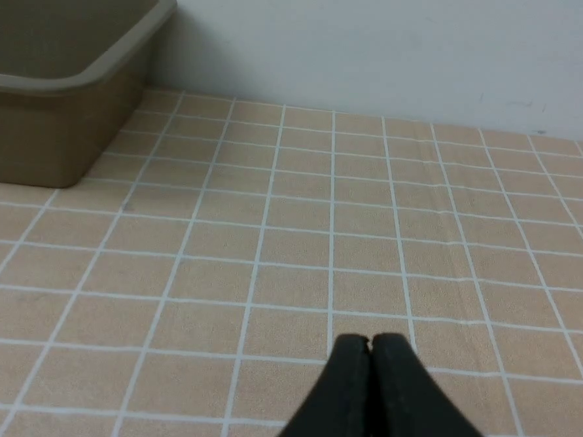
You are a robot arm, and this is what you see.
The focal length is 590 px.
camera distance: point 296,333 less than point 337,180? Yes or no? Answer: yes
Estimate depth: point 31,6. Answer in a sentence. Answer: The distance between the lens and point 31,6 is 58.4cm.
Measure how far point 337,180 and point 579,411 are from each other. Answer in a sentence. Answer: The segment joining point 337,180 and point 579,411 has a length of 27.3cm.
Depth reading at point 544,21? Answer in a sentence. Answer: In this image, the depth of point 544,21 is roughly 56.0cm.
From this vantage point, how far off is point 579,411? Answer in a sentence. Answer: The depth of point 579,411 is 33.1cm.
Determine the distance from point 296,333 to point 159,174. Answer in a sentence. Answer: Point 296,333 and point 159,174 sit about 21.0cm from each other.
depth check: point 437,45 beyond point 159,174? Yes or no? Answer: yes
